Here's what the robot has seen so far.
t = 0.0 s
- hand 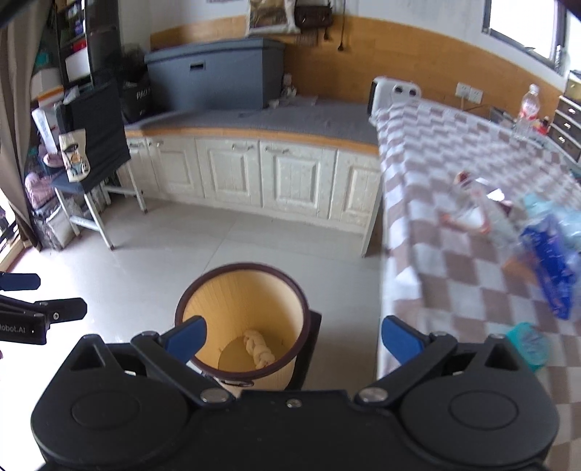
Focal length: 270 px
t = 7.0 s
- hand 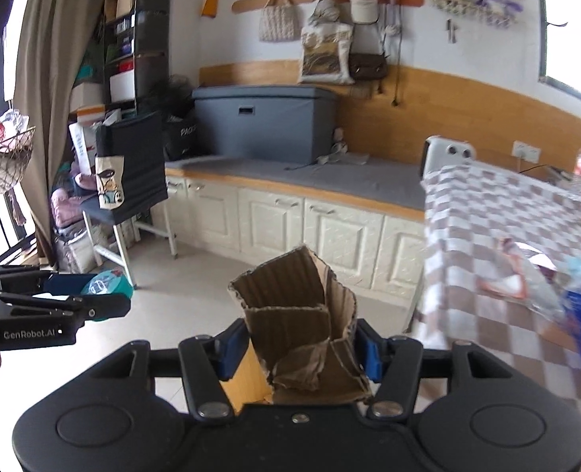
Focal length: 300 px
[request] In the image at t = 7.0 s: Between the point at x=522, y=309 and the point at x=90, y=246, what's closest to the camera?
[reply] The point at x=522, y=309.
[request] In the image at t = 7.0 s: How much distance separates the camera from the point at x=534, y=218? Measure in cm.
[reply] Around 45.7 cm.
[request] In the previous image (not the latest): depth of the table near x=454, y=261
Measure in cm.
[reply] Around 24.1 cm.
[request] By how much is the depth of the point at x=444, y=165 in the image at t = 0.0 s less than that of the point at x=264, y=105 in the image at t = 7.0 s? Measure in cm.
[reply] 95.2 cm.
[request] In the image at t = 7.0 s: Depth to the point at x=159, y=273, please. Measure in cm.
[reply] Around 152.1 cm.
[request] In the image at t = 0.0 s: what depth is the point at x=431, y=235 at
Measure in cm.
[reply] Around 26.7 cm.
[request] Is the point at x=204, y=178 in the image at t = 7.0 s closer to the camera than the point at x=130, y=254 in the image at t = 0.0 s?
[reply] No.
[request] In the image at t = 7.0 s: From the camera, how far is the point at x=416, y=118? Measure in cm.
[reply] Around 139.7 cm.
